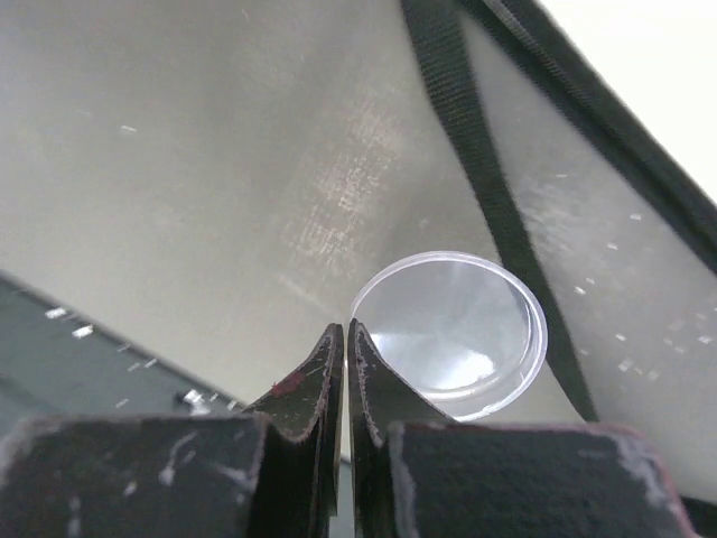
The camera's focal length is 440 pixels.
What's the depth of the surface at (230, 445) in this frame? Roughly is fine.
33 mm.

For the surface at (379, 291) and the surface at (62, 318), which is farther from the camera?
The surface at (62, 318).

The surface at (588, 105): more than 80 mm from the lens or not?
Yes.

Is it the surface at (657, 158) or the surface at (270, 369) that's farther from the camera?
The surface at (270, 369).

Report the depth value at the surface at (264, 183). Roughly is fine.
191 mm.

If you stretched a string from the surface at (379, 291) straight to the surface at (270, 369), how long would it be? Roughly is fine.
70 mm.

